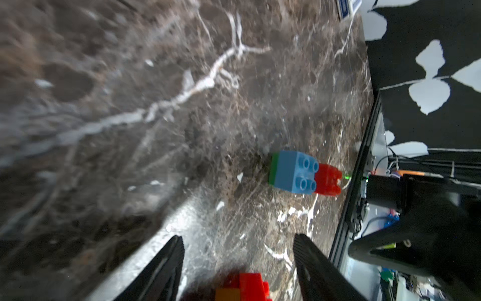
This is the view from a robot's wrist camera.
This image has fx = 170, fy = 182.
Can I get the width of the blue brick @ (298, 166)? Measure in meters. 0.035 meters
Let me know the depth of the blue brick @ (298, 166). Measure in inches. 5.5 inches
